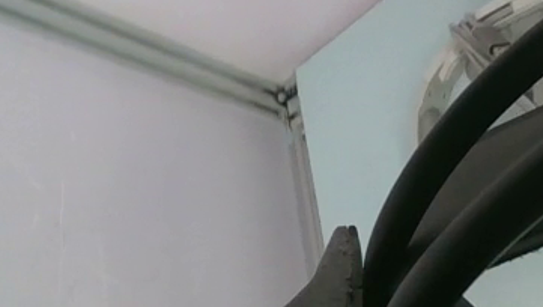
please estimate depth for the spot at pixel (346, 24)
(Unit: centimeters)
73.6 cm

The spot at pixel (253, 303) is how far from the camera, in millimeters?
684 mm

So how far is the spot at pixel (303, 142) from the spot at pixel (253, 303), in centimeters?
20.4 cm

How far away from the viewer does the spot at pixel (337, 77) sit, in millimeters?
725 mm

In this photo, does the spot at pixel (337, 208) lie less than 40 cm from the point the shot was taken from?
No

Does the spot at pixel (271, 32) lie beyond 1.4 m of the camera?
No

